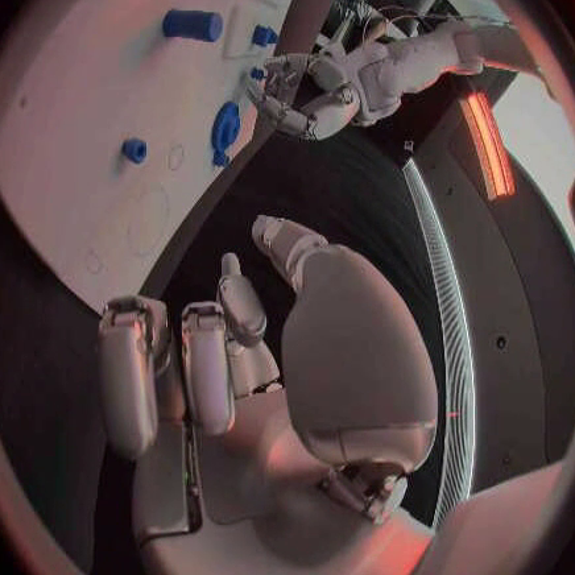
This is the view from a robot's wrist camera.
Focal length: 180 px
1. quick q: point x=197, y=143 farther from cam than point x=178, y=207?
No.
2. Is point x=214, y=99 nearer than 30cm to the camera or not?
Yes.
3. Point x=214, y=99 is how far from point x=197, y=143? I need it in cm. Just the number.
4.8
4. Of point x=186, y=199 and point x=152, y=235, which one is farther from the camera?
point x=186, y=199
